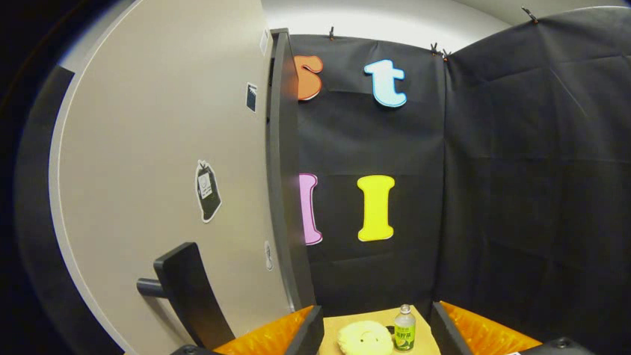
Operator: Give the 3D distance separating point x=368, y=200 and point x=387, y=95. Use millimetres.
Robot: 516 millimetres
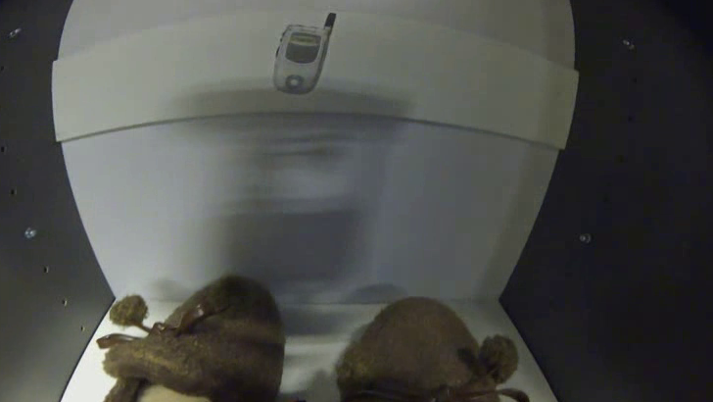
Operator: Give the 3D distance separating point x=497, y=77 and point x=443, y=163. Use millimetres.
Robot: 70 millimetres
